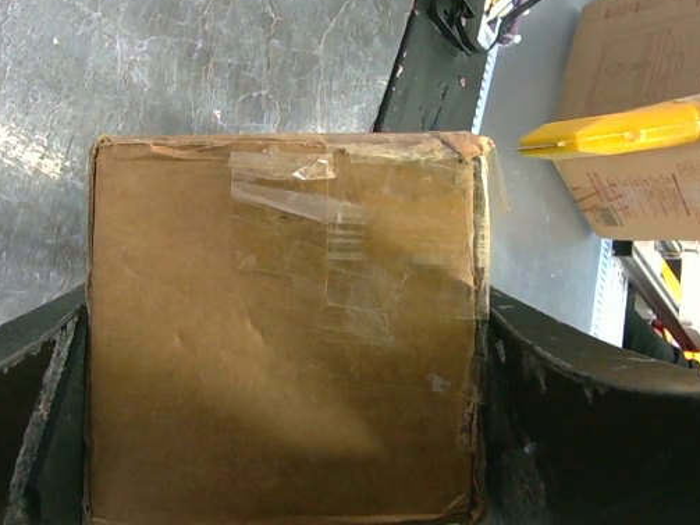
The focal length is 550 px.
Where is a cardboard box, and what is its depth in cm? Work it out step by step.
Location: (288, 284)
Edge pixels: (91, 329), (480, 329)
Apparent size = 480 - 91 = 389 px
Real size ≈ 6.7 cm
Depth = focal length * real size / apparent size = 550 * 6.7 / 389 = 9.5 cm
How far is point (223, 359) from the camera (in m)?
0.09
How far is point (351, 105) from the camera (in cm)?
40.5
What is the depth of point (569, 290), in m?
0.65
